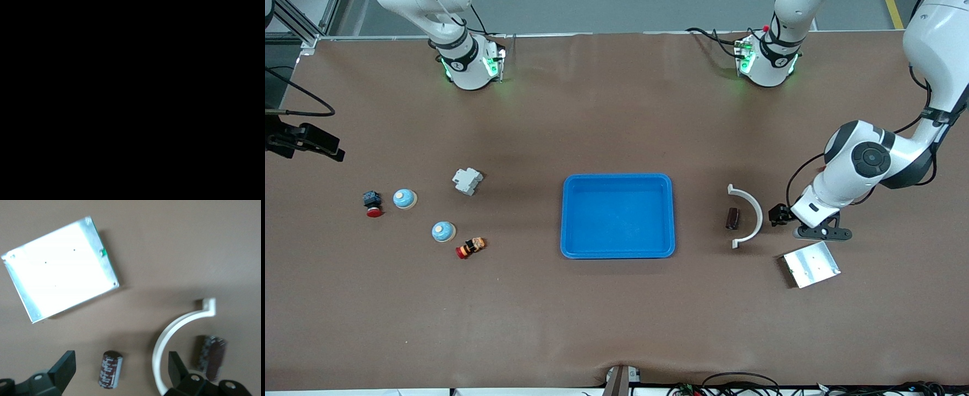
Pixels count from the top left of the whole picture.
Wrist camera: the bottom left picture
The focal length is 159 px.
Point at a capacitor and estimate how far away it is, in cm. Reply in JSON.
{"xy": [110, 370], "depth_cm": 22.8}
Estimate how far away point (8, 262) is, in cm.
20.7
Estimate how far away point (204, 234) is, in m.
0.24
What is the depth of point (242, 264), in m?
0.25
